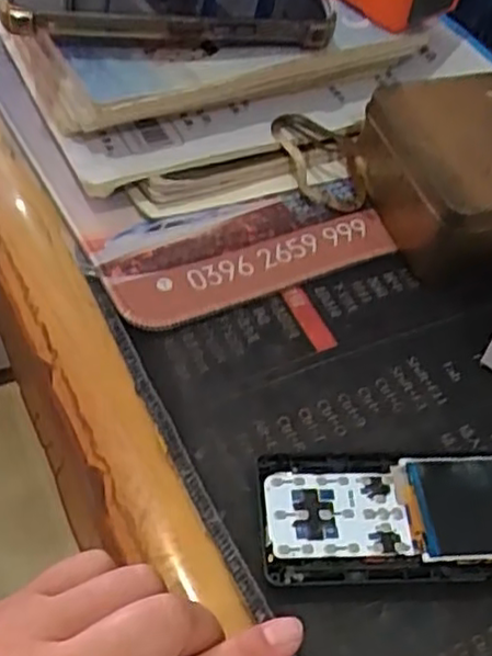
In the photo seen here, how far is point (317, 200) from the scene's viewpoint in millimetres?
406

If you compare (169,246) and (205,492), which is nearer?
(205,492)

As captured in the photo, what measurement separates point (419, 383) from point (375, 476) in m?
0.065

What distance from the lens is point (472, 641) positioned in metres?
0.263

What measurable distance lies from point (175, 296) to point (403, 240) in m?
0.130

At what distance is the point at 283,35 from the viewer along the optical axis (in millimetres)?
410

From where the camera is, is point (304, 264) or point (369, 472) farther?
point (304, 264)

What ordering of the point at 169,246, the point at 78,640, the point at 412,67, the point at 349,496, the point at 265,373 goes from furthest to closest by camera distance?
the point at 412,67 → the point at 169,246 → the point at 265,373 → the point at 349,496 → the point at 78,640

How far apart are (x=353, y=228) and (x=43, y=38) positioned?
18.6 cm

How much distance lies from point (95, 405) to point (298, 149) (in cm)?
18.3

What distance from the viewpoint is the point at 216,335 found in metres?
0.344

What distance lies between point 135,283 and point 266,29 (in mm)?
158

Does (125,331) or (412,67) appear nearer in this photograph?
(125,331)

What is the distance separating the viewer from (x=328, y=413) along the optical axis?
32.4 cm

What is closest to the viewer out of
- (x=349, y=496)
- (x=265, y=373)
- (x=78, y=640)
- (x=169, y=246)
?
(x=78, y=640)

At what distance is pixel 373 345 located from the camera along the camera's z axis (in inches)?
13.91

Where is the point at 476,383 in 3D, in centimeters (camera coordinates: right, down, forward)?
(10.6, 2.6, 34.5)

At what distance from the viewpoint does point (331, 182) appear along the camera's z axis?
41.7 centimetres

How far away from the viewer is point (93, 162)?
0.385 metres

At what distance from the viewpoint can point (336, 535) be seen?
0.894ft

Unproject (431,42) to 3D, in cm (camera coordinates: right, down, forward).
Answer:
(10.7, -16.3, 45.5)

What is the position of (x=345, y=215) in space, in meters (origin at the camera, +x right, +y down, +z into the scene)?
(0.052, -0.058, 0.401)

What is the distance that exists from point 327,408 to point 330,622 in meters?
0.096
